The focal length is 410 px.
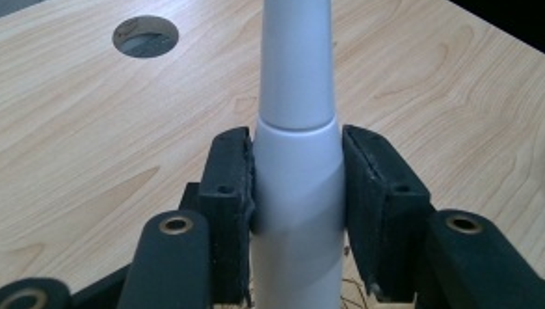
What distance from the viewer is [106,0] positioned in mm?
318

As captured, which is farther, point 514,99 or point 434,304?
point 514,99

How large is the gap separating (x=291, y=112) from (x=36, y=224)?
184 millimetres

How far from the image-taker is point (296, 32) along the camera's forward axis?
0.268 ft

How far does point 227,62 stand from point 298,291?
0.720 feet

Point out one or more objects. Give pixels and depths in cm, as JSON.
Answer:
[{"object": "white tapered handle", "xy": [294, 101], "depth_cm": 8.6}]

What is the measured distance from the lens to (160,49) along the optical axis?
0.972 feet

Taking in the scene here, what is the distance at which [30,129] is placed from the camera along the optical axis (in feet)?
0.792

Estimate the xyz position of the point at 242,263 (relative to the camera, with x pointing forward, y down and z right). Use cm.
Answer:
(8.0, 2.1, -0.6)

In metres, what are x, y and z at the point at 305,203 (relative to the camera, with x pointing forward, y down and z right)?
(0.093, 0.011, 0.007)

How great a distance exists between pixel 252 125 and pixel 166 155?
59mm

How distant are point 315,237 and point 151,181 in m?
0.158

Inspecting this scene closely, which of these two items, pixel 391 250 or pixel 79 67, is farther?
pixel 79 67

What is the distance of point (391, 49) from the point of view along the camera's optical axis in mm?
325

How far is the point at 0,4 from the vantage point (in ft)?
3.879

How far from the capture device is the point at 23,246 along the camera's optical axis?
202mm

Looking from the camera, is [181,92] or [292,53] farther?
[181,92]

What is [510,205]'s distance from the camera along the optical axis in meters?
0.254
